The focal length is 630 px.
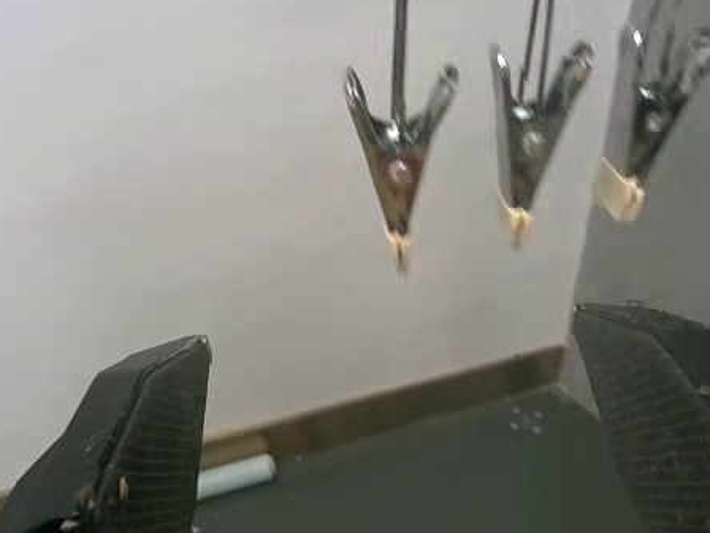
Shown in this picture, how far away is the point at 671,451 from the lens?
76 mm

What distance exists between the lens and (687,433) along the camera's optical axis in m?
0.073

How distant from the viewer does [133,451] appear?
0.234ft

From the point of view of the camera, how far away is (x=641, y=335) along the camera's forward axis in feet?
0.276

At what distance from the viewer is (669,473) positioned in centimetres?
7.6

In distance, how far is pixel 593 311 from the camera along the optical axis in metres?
0.105

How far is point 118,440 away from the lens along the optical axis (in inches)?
2.77

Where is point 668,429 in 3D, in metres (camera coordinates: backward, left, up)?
(-0.076, -0.039, -0.020)

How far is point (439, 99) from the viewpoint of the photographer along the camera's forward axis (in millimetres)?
189

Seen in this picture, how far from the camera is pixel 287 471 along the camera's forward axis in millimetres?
1045

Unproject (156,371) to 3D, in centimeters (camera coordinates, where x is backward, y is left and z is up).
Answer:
(-8.3, 2.7, -1.4)
